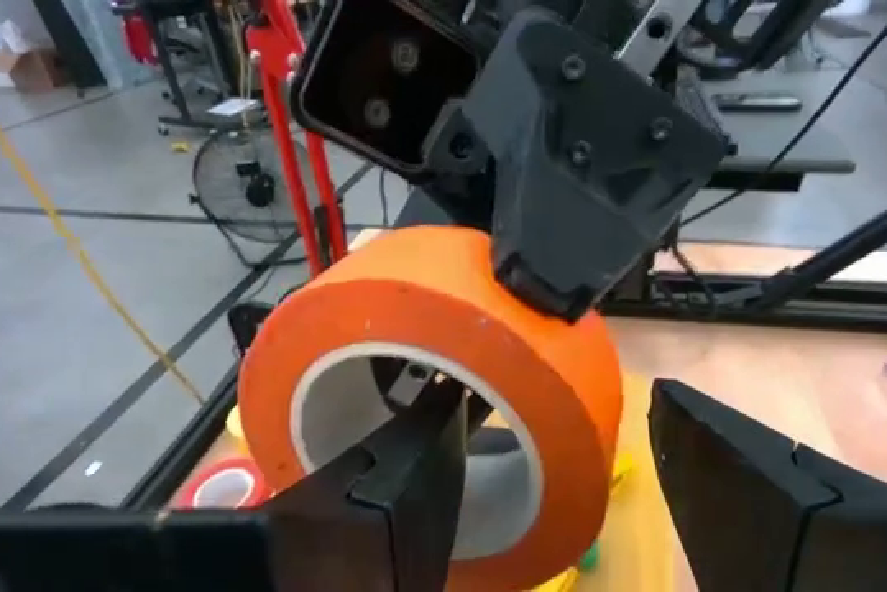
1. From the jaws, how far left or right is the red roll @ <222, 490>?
Left 8.9 in.
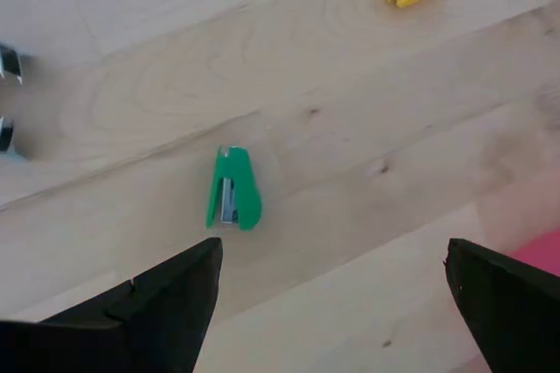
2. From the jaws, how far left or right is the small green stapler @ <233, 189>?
Left 1.6 in.
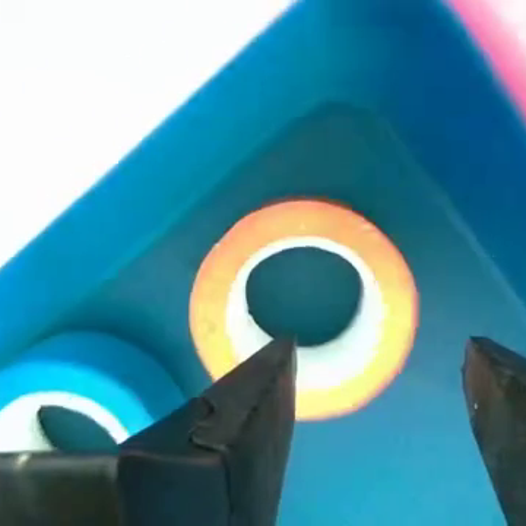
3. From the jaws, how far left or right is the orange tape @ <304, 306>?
Left 0.8 in.
